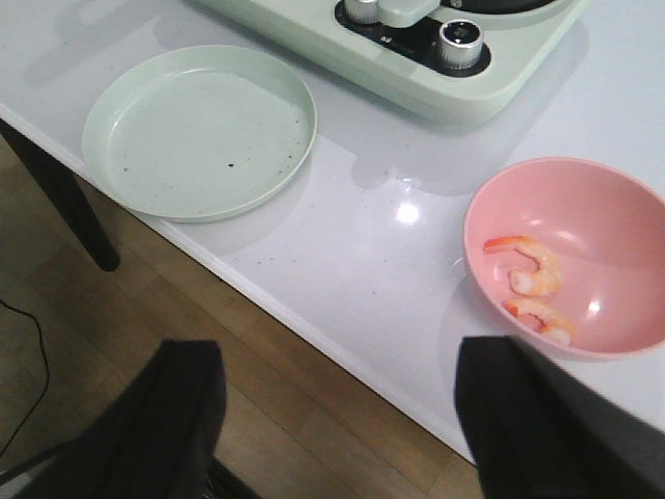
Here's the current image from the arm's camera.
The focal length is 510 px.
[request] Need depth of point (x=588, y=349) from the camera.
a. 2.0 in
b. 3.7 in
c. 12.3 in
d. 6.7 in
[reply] c.
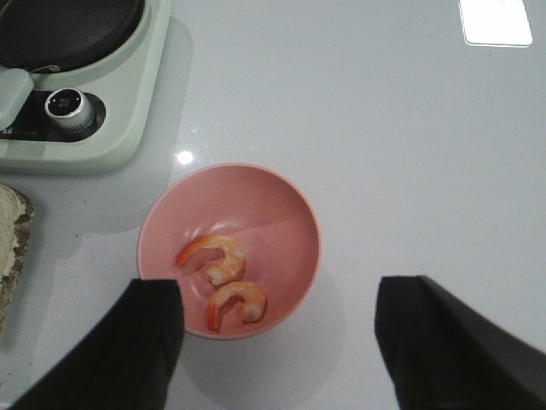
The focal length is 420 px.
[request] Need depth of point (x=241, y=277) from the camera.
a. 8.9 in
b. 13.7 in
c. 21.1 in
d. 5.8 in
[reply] b.
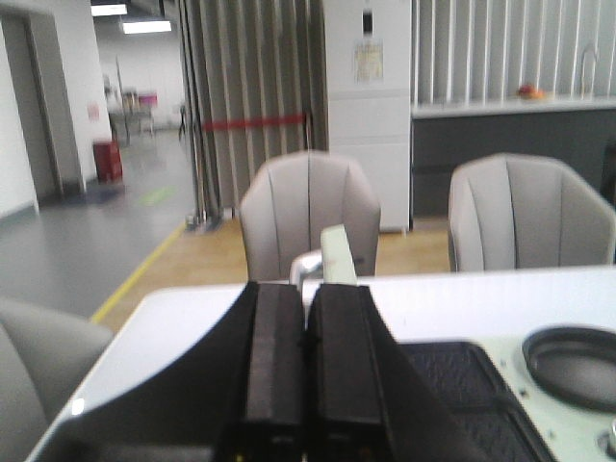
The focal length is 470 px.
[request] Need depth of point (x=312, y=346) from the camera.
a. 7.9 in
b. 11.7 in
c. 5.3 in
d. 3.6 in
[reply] d.
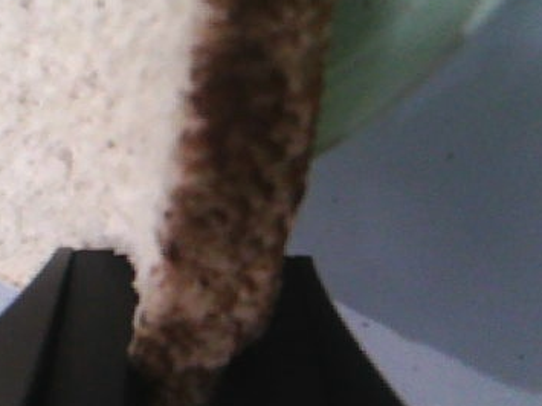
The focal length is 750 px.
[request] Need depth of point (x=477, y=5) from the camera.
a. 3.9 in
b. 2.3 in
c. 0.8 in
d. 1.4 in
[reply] a.
